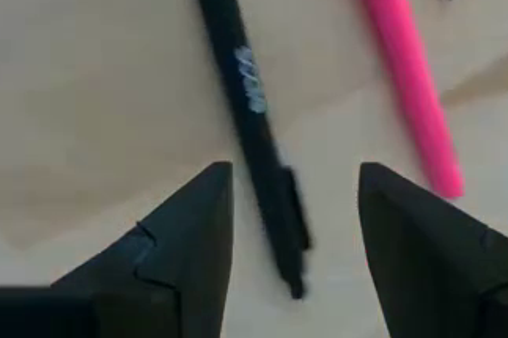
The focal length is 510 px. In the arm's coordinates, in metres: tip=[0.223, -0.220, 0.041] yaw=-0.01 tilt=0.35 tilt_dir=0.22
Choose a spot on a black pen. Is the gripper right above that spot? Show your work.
Black pen: at (228, 65)
Going straight down, the gripper lands at: (245, 132)
Offset right in the picture ≈ -0.005 m
Offset up in the picture ≈ 0.020 m
Picture right, in the arm's axes = (cos(yaw), sin(yaw)) = (cos(-0.01), sin(-0.01)) = (1.000, -0.010)
Picture up, in the arm's axes = (-sin(yaw), cos(yaw)) = (0.010, 1.000)
Move = offset right × picture right + offset up × picture up = -0.005 × (1.000, -0.010) + 0.020 × (0.010, 1.000) = (-0.005, 0.020) m
Target = tip + move = (0.223, -0.220) + (-0.005, 0.020) = (0.218, -0.200) m
Length of the move = √((-0.005)² + 0.020²) = 0.021 m
Lined up (within 0.02 m)? 0.021 ≥ 0.02, so no
